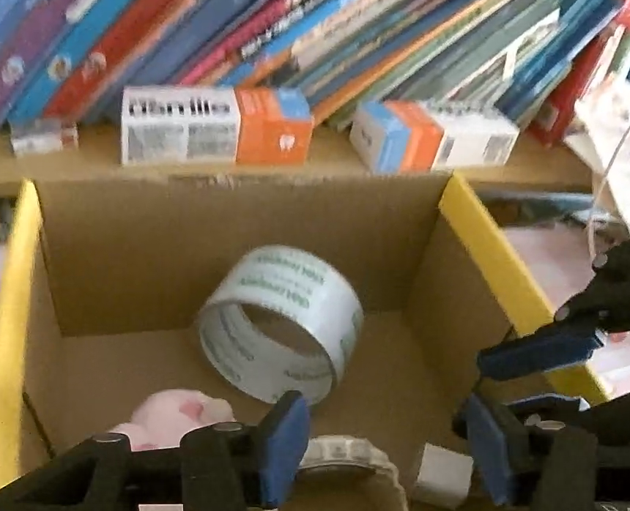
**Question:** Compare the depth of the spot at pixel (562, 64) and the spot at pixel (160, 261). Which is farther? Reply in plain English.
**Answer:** the spot at pixel (562, 64)

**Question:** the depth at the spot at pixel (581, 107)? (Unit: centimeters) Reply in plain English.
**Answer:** Its depth is about 48.8 centimeters.

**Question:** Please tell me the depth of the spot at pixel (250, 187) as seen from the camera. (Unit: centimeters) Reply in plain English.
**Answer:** It's 27.8 centimeters away.

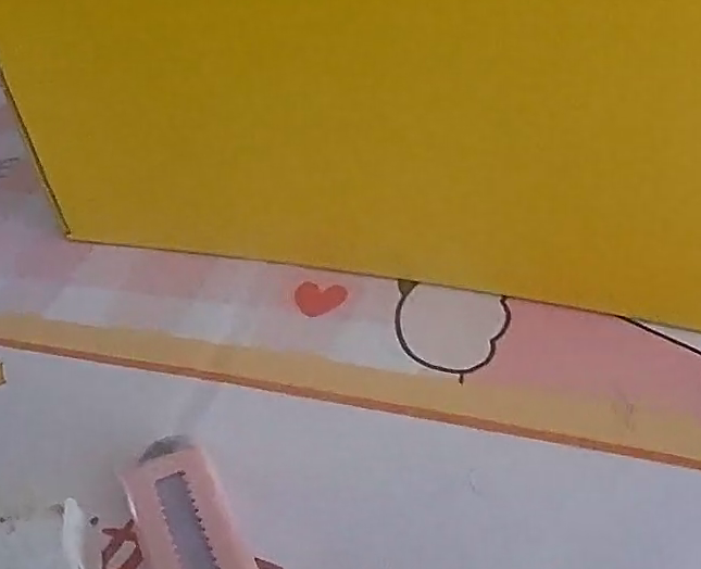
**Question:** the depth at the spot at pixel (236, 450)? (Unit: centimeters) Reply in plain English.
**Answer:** Its depth is about 21.7 centimeters.

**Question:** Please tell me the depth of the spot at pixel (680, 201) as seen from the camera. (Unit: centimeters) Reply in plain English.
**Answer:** It's 20.4 centimeters away.

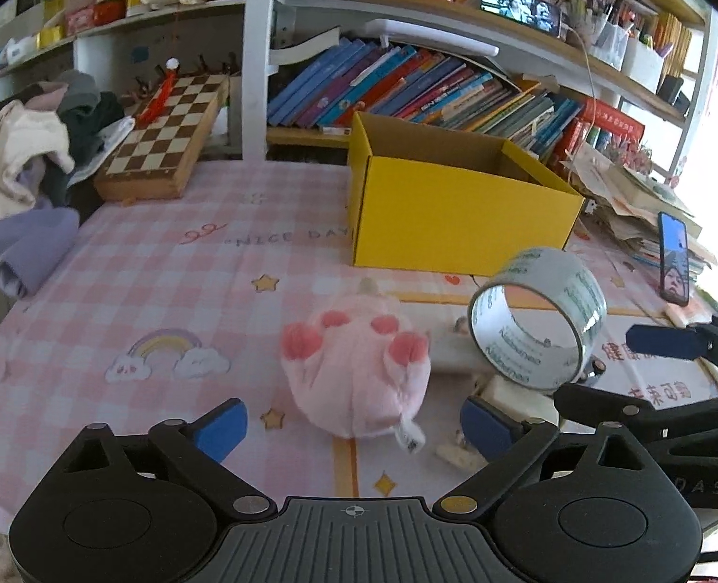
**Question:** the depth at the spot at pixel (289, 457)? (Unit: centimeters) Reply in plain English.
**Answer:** Its depth is about 19.9 centimeters.

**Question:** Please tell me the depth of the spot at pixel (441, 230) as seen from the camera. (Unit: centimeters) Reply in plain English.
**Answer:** It's 33.9 centimeters away.

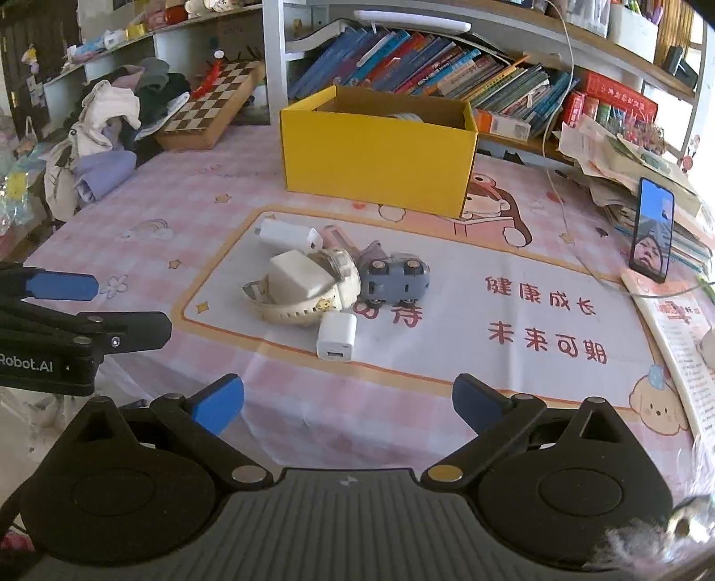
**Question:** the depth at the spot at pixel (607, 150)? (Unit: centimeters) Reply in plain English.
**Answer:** Its depth is about 41.6 centimeters.

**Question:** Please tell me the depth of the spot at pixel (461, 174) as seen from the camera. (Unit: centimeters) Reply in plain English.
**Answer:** It's 35.7 centimeters away.

